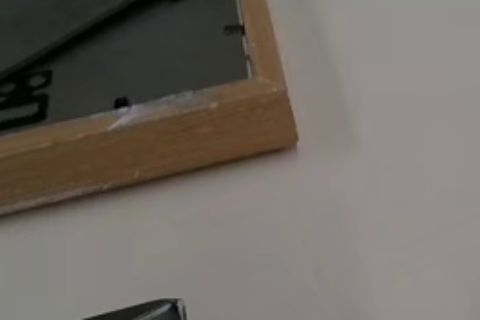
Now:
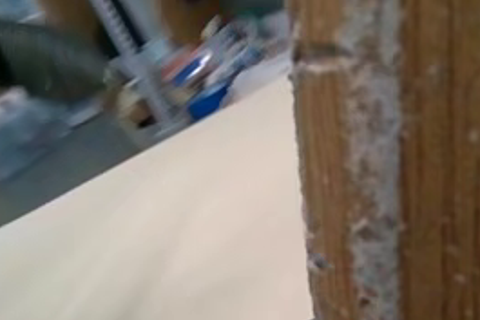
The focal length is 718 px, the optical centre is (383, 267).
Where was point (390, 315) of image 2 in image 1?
moved
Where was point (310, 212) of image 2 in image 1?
moved
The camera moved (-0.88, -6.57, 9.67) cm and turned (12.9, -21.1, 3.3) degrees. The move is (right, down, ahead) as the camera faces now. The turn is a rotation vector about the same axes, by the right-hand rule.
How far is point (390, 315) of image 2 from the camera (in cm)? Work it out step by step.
Same point in image 1: it moved, so can't triangulate
Depth by eye ≈ 5.7 cm
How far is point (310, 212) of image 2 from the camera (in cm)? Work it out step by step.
Same point in image 1: it moved, so can't triangulate
Depth by eye ≈ 5.9 cm
